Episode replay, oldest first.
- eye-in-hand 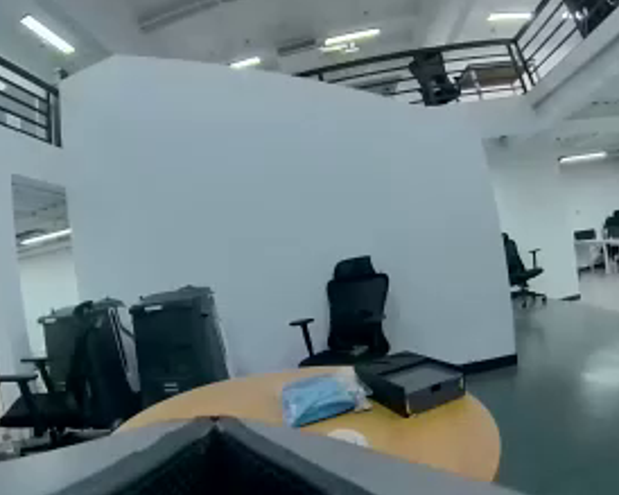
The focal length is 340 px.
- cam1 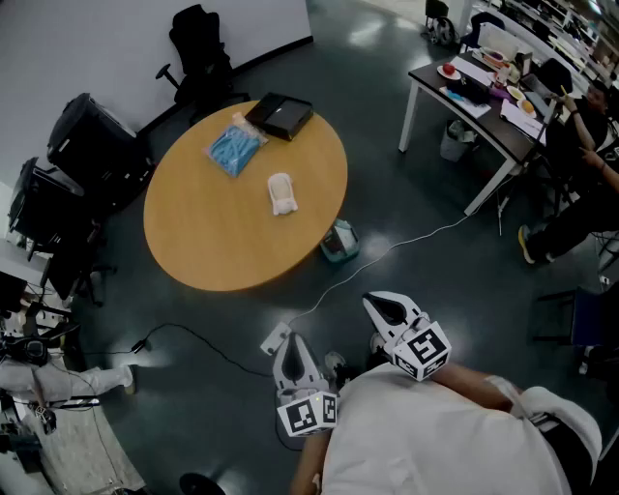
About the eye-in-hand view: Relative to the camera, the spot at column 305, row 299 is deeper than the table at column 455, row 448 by two hundred four centimetres.
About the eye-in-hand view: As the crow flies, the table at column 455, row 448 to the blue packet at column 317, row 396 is thirty-six centimetres.
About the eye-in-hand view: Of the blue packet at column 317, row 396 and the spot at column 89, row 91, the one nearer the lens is the blue packet at column 317, row 396.
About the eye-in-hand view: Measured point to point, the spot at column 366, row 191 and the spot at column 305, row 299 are ninety-seven centimetres apart.
